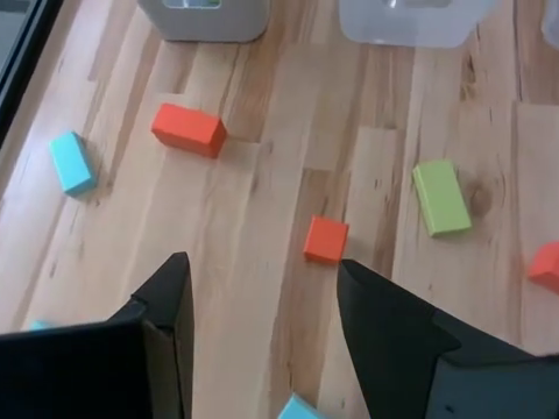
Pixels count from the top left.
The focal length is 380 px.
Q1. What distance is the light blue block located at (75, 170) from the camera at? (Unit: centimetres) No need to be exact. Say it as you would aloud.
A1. thirty-six centimetres

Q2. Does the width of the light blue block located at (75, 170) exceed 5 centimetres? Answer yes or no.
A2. no

